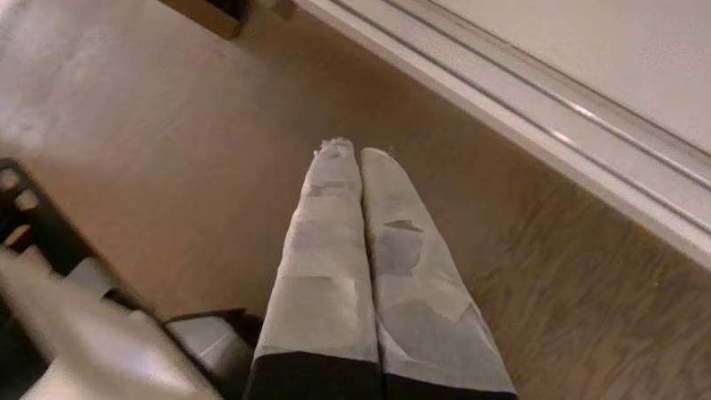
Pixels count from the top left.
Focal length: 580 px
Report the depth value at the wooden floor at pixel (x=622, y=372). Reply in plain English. In this image, the depth of the wooden floor at pixel (x=622, y=372) is roughly 741 millimeters.
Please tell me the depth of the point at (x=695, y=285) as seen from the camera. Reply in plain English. The camera sees the point at (x=695, y=285) at a depth of 721 millimeters.
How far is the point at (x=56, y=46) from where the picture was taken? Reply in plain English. Looking through the camera, the point at (x=56, y=46) is about 1324 millimeters away.
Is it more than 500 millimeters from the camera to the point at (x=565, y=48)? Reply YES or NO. YES
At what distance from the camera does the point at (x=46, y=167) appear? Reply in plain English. The camera sees the point at (x=46, y=167) at a depth of 1275 millimeters.
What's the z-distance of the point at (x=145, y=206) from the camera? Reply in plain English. The point at (x=145, y=206) lies at roughly 1123 millimeters from the camera.
